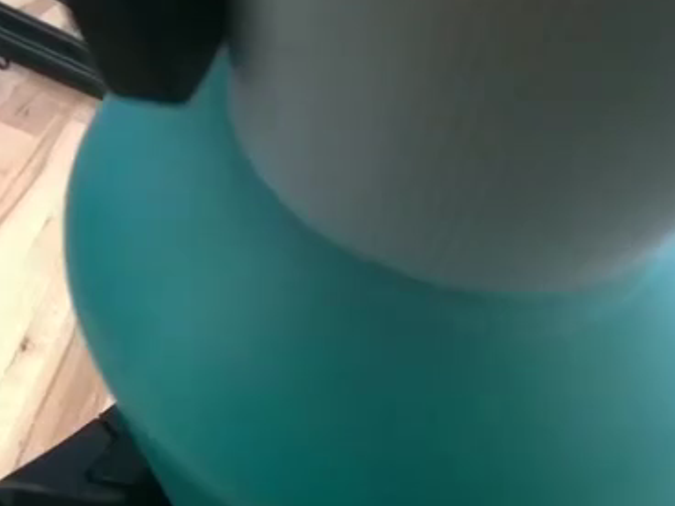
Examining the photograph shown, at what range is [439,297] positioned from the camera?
2.08 inches

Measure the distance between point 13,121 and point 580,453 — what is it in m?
0.56

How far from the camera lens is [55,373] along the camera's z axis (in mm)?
346

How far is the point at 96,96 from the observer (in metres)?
0.59

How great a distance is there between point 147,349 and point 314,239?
1.8cm

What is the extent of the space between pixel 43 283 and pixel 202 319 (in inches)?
15.27

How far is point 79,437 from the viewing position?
0.07 metres

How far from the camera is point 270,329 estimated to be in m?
0.05

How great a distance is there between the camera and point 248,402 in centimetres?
5.0

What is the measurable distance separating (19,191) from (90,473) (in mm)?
450

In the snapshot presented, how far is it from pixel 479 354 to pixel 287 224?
20 mm

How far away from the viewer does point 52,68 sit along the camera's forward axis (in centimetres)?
57.7

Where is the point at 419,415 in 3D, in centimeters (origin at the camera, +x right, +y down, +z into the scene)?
(0.7, 1.4, 5.0)

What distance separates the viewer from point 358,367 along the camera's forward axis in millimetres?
51

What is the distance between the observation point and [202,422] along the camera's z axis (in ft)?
0.16

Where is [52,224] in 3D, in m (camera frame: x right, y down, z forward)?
(-0.217, -0.022, 0.433)

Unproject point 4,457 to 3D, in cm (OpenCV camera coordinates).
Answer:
(-17.5, 10.8, 29.5)
